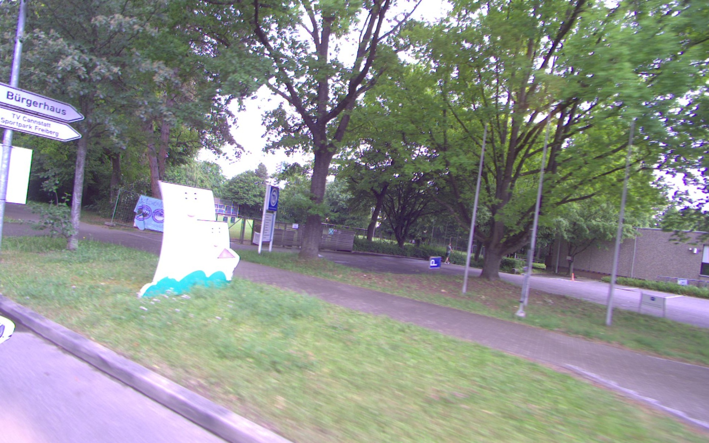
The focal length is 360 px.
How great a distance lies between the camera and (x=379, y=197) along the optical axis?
1179 inches

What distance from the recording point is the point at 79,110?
8985mm

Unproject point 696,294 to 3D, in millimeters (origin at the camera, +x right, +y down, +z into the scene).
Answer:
(22869, 4071, 24466)

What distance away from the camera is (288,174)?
22524mm

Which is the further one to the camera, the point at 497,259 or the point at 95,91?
the point at 497,259

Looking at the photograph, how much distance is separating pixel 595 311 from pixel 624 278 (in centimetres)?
1961

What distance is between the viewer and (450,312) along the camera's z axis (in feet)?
30.0

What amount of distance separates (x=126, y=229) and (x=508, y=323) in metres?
18.9

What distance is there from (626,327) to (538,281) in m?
12.5

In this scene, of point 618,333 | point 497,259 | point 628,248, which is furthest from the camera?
point 628,248

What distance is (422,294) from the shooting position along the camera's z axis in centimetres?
1147

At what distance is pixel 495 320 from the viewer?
29.0ft

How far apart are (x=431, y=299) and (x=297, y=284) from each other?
12.9 feet

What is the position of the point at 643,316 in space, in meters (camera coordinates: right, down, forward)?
(10.15, 2.87, 12.85)

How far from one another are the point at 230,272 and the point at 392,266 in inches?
535

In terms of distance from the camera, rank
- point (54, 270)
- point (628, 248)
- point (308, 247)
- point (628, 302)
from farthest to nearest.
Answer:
point (628, 248) → point (628, 302) → point (308, 247) → point (54, 270)

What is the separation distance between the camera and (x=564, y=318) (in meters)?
10.7

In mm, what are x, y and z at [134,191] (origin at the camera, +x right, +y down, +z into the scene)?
(-13274, -2332, 21876)

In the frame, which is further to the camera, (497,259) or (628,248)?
(628,248)

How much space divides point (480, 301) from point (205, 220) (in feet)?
28.9

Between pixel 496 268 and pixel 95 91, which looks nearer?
pixel 95 91

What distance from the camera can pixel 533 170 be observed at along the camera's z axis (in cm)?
2309

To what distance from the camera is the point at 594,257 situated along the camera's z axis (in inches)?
1232
